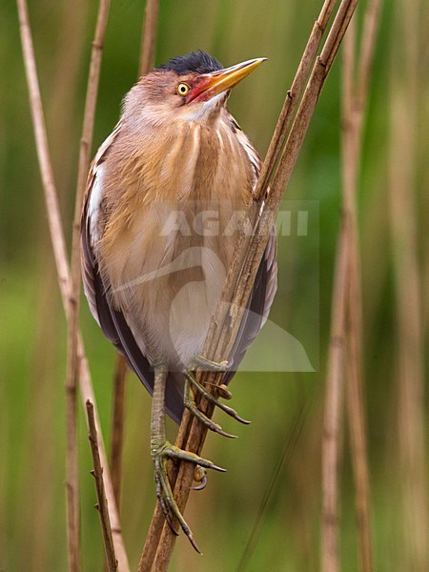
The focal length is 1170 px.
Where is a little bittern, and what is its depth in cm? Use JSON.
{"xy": [173, 238], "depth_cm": 59.8}
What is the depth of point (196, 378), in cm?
58.3
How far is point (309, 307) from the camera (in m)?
0.612
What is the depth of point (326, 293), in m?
0.621
